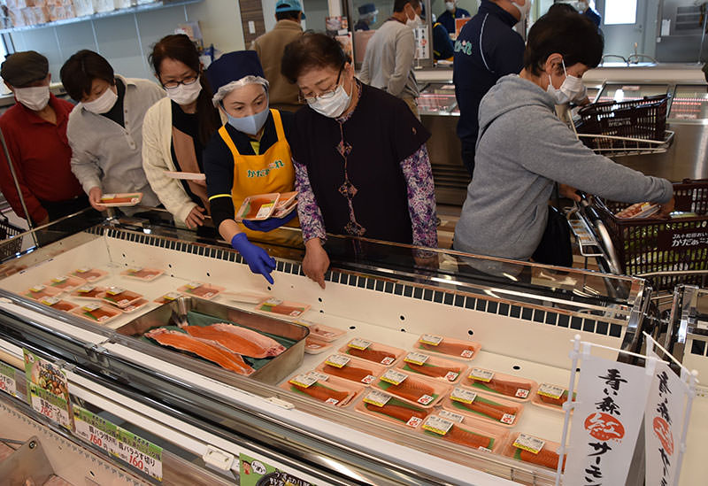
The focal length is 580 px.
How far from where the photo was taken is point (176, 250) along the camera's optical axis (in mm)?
2396

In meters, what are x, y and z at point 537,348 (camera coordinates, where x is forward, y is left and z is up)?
(1.56, -0.50, -0.28)

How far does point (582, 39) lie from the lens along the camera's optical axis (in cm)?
186

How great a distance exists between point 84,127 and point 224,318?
5.15 feet

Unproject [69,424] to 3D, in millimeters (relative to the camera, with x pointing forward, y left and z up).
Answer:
(1549, 762, -486)

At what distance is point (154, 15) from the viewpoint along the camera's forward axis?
8.35 meters

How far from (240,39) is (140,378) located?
702 centimetres

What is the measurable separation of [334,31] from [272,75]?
275 cm

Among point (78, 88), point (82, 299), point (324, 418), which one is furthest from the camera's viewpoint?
point (78, 88)

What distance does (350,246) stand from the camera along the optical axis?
2.01m

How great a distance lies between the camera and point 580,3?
5.82m

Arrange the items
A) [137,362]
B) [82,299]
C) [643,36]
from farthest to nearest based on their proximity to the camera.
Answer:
[643,36] → [82,299] → [137,362]

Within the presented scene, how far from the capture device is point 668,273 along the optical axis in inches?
67.2

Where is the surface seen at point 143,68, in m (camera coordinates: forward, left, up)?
(8.93, 3.25, 2.69)

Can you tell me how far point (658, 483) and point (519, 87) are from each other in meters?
1.37

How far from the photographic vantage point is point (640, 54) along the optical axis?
5.82m

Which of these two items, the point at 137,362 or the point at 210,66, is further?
the point at 210,66

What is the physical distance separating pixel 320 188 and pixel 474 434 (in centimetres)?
117

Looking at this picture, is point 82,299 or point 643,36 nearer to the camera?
point 82,299

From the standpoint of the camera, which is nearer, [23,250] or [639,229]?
[639,229]

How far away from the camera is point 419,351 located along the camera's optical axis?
1672mm

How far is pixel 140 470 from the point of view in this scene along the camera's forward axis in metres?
1.42

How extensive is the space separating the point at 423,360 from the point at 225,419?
573 mm
